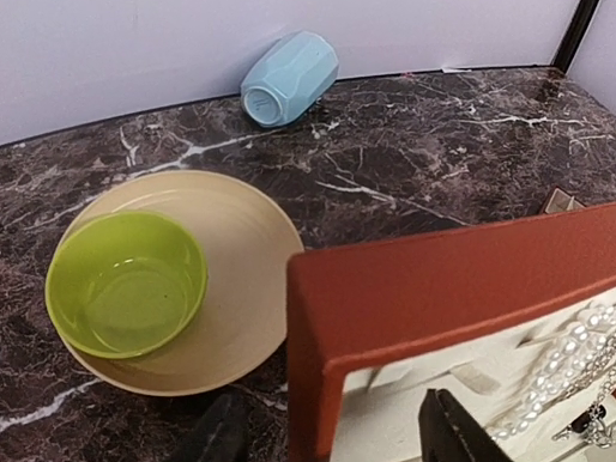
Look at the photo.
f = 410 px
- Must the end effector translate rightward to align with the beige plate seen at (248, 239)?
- nope
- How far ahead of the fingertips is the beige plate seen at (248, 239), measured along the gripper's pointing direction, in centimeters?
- approximately 22 cm
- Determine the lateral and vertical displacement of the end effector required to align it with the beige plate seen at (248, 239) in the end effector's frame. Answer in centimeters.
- left: 7 cm / down: 8 cm
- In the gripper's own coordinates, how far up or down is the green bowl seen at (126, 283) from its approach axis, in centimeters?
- down: 9 cm
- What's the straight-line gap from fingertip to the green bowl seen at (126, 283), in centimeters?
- approximately 24 cm
